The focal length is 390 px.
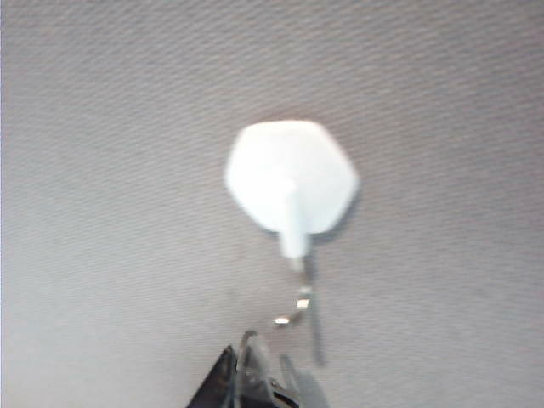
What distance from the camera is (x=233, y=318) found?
0.434 feet

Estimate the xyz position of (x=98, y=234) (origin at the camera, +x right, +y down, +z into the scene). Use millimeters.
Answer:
(-59, 10, 129)

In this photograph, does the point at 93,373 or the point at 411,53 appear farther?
the point at 93,373

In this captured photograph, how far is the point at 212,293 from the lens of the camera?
0.128m

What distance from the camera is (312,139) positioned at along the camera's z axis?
84mm

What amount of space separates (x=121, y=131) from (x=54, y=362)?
15.9cm

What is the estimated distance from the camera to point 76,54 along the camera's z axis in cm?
9.3

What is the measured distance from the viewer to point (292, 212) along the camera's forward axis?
0.093m

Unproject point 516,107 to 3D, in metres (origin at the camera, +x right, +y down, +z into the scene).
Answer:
(0.043, -0.017, 0.070)

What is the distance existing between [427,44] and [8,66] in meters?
0.102

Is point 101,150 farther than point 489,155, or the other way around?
point 101,150

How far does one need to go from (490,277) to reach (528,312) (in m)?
0.014

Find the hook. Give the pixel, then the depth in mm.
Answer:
(291, 182), 90 mm

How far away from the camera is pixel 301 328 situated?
0.124m

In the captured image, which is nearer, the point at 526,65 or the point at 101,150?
the point at 526,65

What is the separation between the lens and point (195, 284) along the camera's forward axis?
12.8cm

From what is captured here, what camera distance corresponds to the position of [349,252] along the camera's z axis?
3.96 inches

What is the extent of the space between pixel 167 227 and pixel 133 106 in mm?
38
